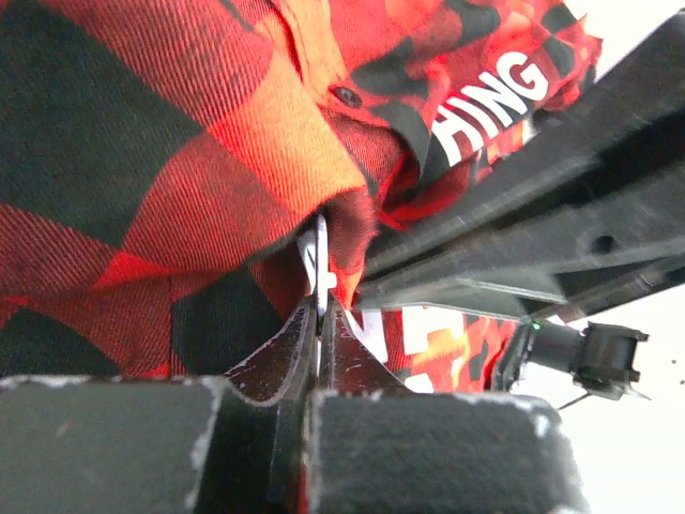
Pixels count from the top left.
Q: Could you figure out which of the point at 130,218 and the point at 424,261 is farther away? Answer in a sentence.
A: Of the point at 130,218 and the point at 424,261, the one with the larger depth is the point at 424,261.
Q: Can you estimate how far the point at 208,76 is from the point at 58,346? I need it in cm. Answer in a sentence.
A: The 3D distance between the point at 58,346 and the point at 208,76 comes to 8.0 cm.
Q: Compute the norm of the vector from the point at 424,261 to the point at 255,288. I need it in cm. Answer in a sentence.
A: A straight line from the point at 424,261 to the point at 255,288 would be 6.0 cm long.
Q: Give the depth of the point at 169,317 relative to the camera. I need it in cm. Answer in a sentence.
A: From the viewpoint of this photo, the point at 169,317 is 12.5 cm away.
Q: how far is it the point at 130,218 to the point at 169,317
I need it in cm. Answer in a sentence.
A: The point at 130,218 and the point at 169,317 sit about 3.6 cm from each other.
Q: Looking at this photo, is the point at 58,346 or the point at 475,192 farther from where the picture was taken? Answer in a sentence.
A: Between the point at 475,192 and the point at 58,346, the one that lies farther from the camera is the point at 475,192.
